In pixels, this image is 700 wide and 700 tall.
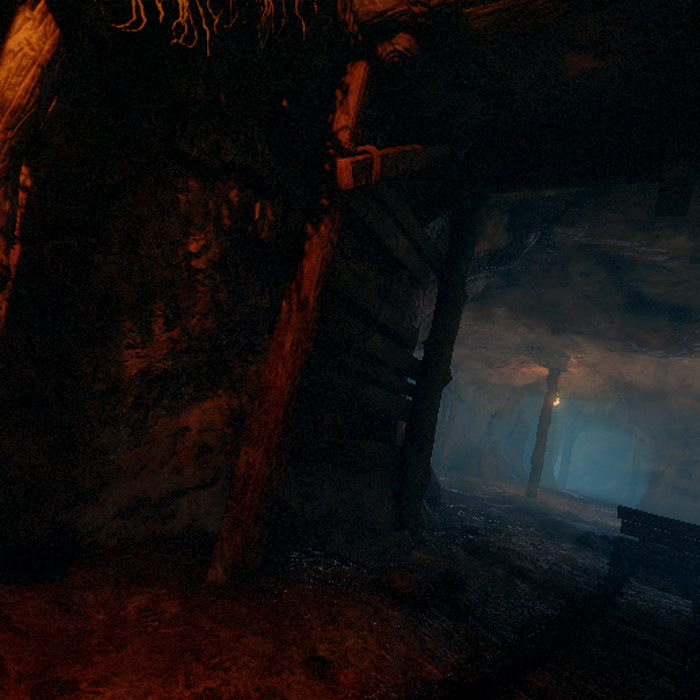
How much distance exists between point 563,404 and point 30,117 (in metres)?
26.7

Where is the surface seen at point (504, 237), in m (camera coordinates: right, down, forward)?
(2.50, -1.80, 7.12)

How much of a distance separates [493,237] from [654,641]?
5.49 metres

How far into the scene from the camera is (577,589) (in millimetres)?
4158

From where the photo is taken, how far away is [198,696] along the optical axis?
1.59m

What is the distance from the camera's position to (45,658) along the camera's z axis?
1.71m

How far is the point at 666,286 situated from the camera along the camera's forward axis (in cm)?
818

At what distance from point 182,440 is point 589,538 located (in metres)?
6.82

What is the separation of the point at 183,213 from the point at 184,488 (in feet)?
6.81

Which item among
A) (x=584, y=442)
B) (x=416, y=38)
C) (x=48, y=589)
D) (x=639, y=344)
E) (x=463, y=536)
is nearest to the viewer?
(x=48, y=589)

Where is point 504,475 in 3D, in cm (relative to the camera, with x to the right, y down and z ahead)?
(783, 644, 2145)

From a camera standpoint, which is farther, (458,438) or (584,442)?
(584,442)

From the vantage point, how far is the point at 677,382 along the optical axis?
15532 mm

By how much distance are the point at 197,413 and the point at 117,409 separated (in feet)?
2.21

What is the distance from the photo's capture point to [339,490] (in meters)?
4.32

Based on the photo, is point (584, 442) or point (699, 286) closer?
point (699, 286)

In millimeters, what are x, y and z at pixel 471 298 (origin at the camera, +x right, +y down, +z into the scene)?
(2878, -1183, 10278)

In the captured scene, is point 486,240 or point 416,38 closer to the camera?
point 416,38

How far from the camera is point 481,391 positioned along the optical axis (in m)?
21.8

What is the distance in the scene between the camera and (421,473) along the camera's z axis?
482 cm

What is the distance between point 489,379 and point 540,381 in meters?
2.54

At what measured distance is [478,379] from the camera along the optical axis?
19630 millimetres

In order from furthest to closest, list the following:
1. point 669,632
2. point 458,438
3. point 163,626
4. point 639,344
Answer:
point 458,438
point 639,344
point 669,632
point 163,626
